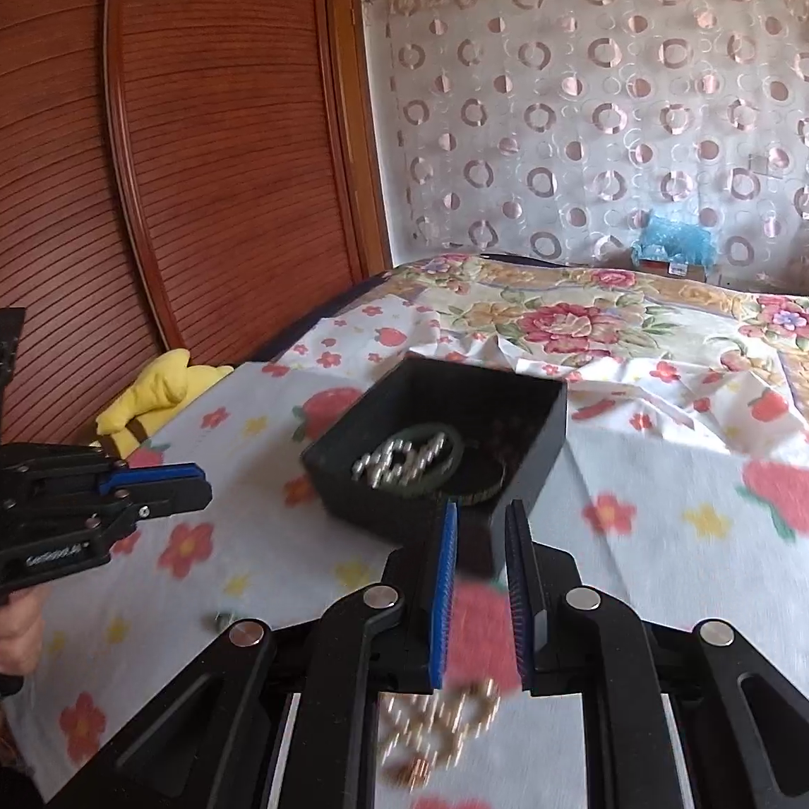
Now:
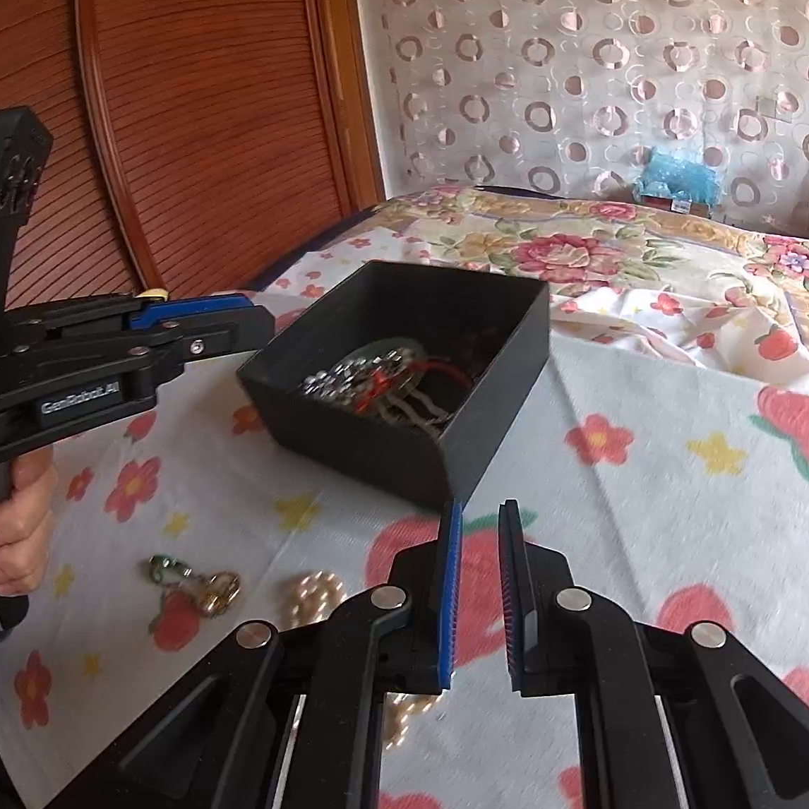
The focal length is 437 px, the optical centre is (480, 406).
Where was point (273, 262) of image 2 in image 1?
[290, 324]
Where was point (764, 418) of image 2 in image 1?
[748, 488]
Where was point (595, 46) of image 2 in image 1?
[594, 110]
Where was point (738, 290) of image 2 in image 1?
[733, 353]
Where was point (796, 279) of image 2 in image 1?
[789, 338]
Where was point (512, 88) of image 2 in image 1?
[515, 154]
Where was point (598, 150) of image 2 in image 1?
[598, 214]
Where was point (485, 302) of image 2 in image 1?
[511, 398]
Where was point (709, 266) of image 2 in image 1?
[706, 331]
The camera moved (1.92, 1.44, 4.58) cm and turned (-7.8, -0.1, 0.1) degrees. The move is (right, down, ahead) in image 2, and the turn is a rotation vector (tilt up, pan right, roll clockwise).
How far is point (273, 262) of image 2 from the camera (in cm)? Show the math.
Same point in image 1: (290, 324)
Lens distortion: too large to triangulate
Estimated depth ≈ 104.0 cm
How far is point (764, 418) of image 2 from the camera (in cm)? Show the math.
Same point in image 1: (748, 488)
Lens distortion: too large to triangulate
Estimated depth ≈ 21.8 cm
